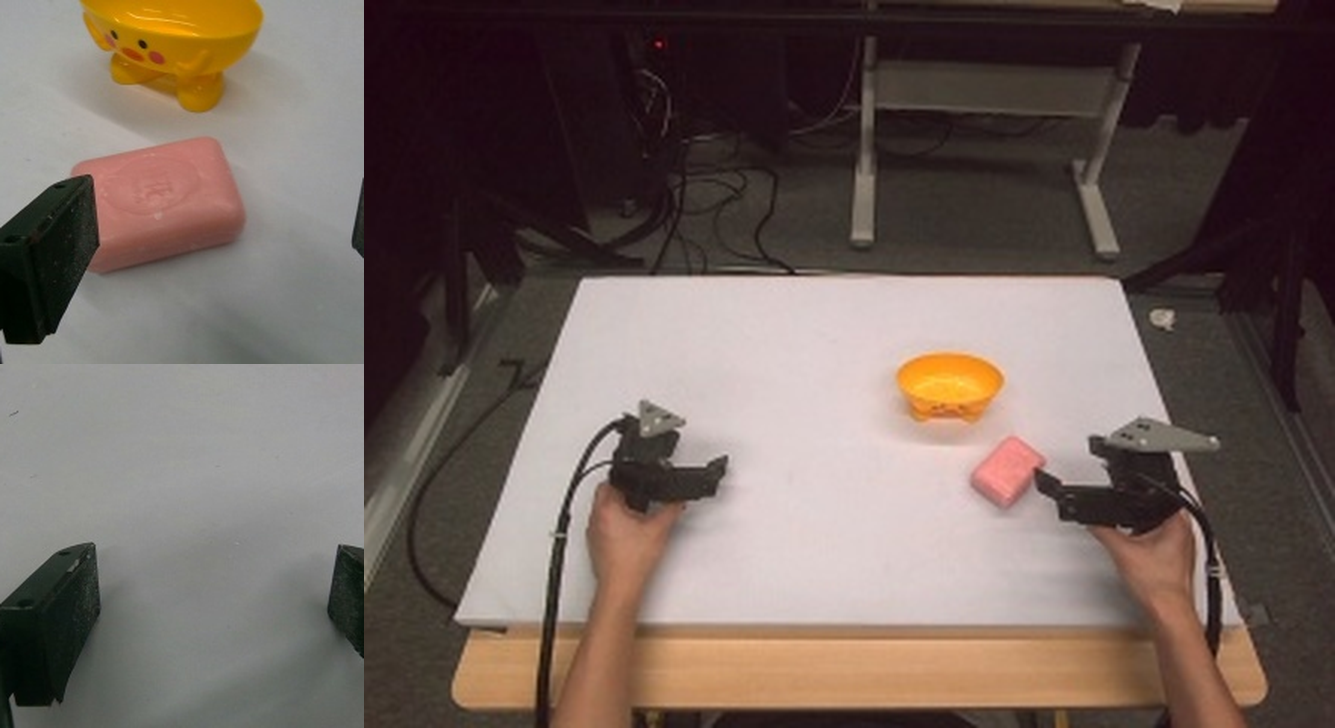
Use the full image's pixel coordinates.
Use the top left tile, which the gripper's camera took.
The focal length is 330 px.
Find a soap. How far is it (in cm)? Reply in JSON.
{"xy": [158, 200], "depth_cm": 14.5}
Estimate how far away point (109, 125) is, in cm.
21.6
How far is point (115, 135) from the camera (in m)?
0.210
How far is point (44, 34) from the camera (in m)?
0.287
